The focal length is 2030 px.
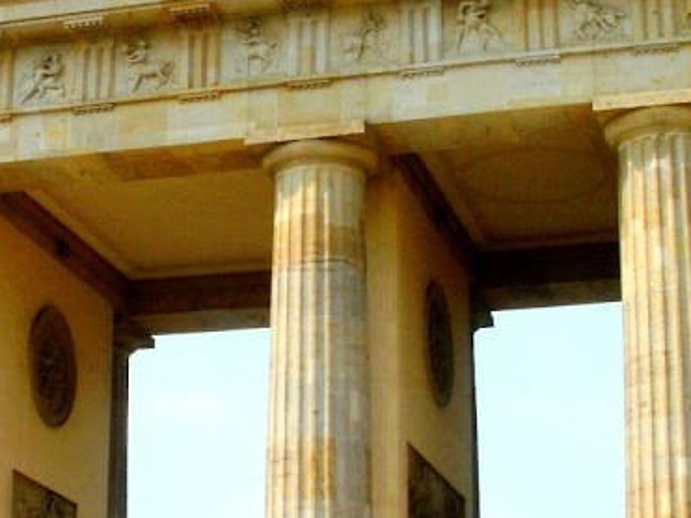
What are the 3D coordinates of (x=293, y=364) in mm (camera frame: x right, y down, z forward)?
(-608, 1222, 23663)

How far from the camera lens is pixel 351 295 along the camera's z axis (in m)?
24.0

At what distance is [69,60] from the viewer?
84.1 ft

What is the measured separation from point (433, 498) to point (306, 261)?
4340 mm

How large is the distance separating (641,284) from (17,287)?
939 centimetres

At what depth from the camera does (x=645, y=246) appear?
23.0 m

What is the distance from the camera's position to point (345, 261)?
24.1m

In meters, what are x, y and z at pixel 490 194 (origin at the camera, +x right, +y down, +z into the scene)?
(2.03, -0.90, 28.68)

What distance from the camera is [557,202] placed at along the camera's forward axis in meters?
29.3

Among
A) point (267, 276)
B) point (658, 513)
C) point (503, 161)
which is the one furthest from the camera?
point (267, 276)

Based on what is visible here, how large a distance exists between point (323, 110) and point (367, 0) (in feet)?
4.84

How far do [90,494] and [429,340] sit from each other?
6114 mm

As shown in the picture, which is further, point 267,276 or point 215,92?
point 267,276

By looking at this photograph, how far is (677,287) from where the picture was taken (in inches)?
898

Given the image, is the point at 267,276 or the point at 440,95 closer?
the point at 440,95

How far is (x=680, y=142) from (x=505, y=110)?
2.04 meters

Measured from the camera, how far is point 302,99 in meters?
24.6

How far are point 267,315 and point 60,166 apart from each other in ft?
27.0

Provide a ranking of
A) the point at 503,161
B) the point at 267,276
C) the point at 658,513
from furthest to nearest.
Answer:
the point at 267,276 → the point at 503,161 → the point at 658,513

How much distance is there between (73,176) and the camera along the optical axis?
25.9 meters

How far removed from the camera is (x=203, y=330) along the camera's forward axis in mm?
33202

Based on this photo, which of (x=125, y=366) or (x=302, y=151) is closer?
(x=302, y=151)

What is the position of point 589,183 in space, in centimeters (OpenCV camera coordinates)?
(338, -105, 2855)
